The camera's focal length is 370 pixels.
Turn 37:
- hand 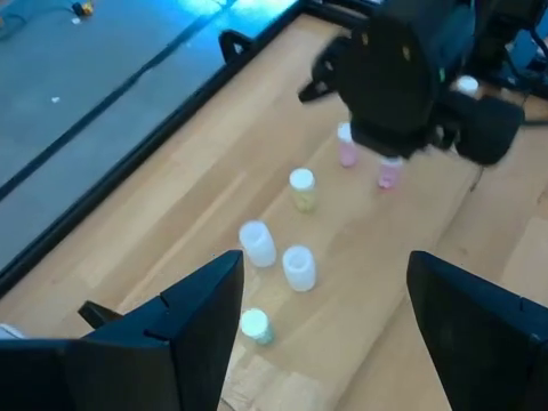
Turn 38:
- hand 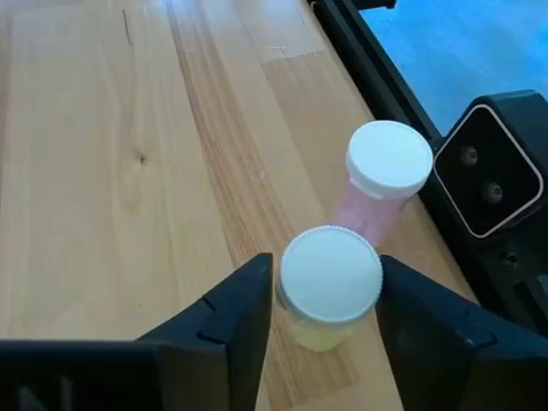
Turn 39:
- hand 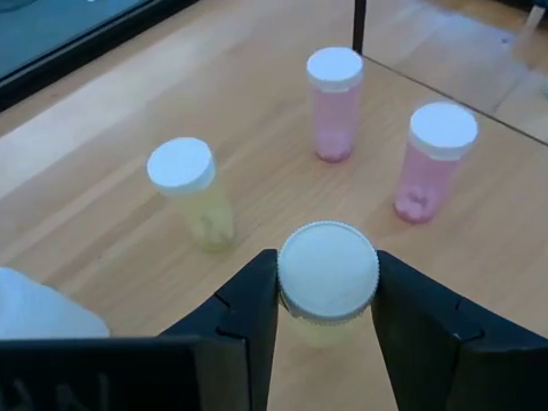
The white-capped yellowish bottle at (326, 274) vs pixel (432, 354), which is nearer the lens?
Pixel (432, 354)
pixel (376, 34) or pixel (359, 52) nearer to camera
Pixel (359, 52)
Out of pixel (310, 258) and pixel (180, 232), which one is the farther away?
Pixel (180, 232)
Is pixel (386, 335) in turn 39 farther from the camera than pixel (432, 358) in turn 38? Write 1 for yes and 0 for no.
1
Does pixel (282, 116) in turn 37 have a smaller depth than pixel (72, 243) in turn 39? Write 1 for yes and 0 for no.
0
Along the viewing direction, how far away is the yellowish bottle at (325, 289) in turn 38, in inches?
3.8 inches
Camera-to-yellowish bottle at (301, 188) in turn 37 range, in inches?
16.5 inches
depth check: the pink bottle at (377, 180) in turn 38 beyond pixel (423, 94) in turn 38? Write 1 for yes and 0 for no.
0
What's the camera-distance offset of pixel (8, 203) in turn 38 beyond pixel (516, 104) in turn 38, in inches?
1.7 inches
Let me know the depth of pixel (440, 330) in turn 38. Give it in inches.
2.6 inches
